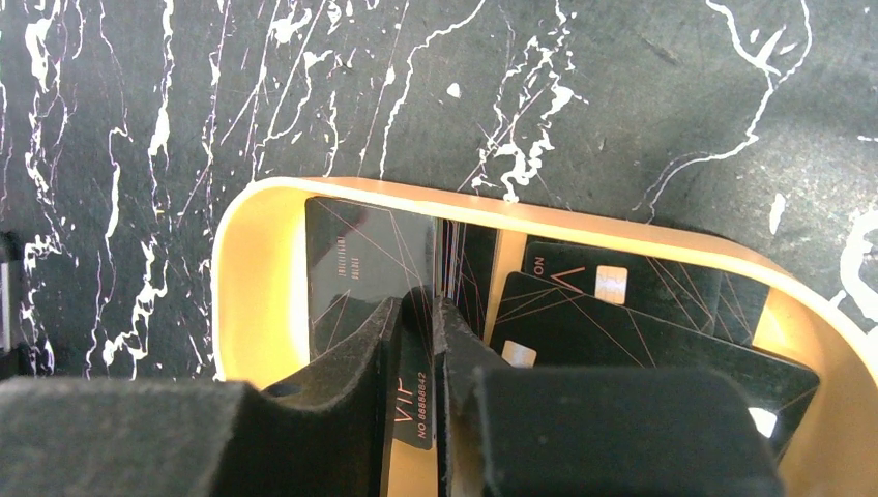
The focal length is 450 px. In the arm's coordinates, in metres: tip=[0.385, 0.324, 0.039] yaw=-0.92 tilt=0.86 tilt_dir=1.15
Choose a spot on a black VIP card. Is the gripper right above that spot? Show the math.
Black VIP card: pixel (559, 328)
Spot straight below the gripper: (416, 305)
Gap right in the picture ~ 0.044 m
Gap up in the picture ~ -0.005 m
Picture right, in the arm's axes = (cos(yaw), sin(yaw)) = (cos(-0.92), sin(-0.92)) = (0.606, -0.796)
Picture up, in the arm's axes = (-sin(yaw), cos(yaw)) = (0.796, 0.606)
Move = gap right * picture right + gap up * picture up = 0.044 * (0.606, -0.796) + (-0.005) * (0.796, 0.606) = (0.023, -0.038) m
New position = tip + move = (0.385, 0.324) + (0.023, -0.038) = (0.408, 0.286) m
Distance to move = sqrt(0.023**2 + (-0.038)**2) = 0.044 m
Lined up (within 0.02 m)? 0.044 >= 0.02, so no
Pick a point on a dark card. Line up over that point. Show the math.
Dark card: pixel (666, 289)
Spot straight below the gripper: (416, 305)
Gap right in the picture ~ 0.073 m
Gap up in the picture ~ 0.011 m
Picture right, in the arm's axes = (cos(yaw), sin(yaw)) = (cos(-0.92), sin(-0.92)) = (0.606, -0.796)
Picture up, in the arm's axes = (-sin(yaw), cos(yaw)) = (0.796, 0.606)
Move = gap right * picture right + gap up * picture up = 0.073 * (0.606, -0.796) + 0.011 * (0.796, 0.606) = (0.053, -0.051) m
New position = tip + move = (0.385, 0.324) + (0.053, -0.051) = (0.438, 0.273) m
Distance to move = sqrt(0.053**2 + (-0.051)**2) = 0.074 m
Lined up before the move (within 0.02 m)? 0.074 >= 0.02, so no
